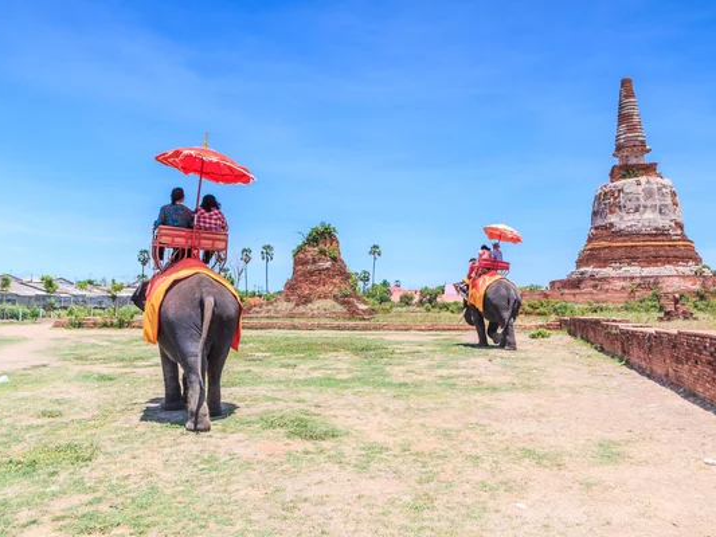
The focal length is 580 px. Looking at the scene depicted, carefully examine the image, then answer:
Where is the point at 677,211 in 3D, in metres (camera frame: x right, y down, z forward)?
(20.12, -3.59, 36.99)

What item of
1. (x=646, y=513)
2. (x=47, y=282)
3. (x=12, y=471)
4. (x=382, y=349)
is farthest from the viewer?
(x=47, y=282)

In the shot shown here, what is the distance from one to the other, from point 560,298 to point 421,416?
29708mm

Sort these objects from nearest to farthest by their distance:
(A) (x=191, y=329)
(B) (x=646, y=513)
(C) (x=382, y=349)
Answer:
1. (B) (x=646, y=513)
2. (A) (x=191, y=329)
3. (C) (x=382, y=349)

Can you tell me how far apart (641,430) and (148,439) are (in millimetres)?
4606

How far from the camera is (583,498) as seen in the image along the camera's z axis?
3730 millimetres

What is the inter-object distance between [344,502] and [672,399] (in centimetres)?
542

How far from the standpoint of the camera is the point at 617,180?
38.1 metres

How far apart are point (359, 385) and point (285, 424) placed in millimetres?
2669

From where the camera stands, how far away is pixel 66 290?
2655 inches

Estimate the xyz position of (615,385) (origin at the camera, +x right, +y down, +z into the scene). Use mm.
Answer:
(3693, 1686, 8397)

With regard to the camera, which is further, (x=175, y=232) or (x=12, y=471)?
(x=175, y=232)

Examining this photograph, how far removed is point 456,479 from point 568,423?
7.60 feet

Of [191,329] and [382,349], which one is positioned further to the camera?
[382,349]

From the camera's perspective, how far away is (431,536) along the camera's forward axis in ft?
10.3

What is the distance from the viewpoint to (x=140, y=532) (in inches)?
123

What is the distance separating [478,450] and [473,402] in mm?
2193

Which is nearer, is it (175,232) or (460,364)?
(175,232)

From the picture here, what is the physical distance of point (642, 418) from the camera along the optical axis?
620 cm

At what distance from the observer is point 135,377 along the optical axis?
9072 mm

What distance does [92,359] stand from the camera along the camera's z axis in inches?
470

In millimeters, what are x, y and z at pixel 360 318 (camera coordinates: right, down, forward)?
(141, 2832, 32542)

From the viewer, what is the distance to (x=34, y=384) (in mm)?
8319
